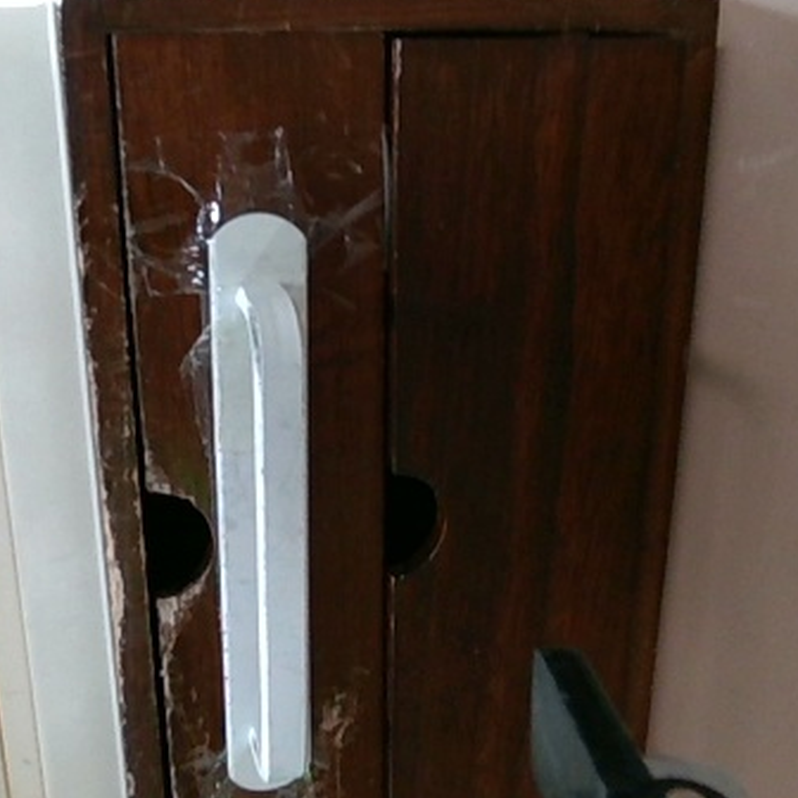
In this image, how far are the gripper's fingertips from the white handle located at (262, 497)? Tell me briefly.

From the fingertips, the distance to the white handle located at (262, 497) comes to 0.103 m.

